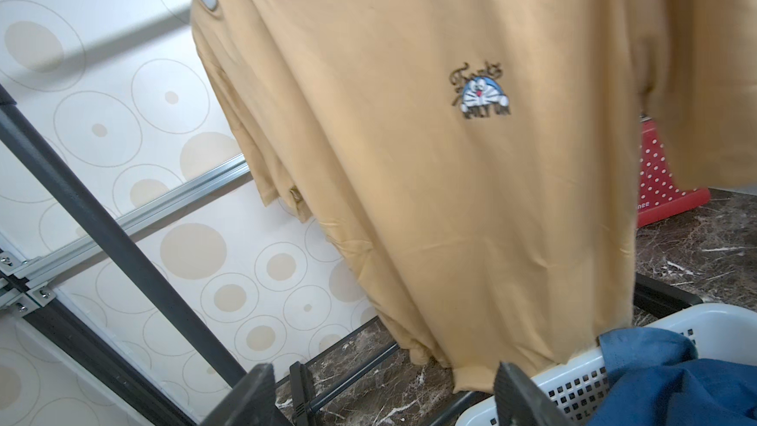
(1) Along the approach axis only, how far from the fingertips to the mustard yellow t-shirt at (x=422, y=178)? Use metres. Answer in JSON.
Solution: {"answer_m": 0.23}
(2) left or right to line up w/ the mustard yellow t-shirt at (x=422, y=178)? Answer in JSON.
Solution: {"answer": "right"}
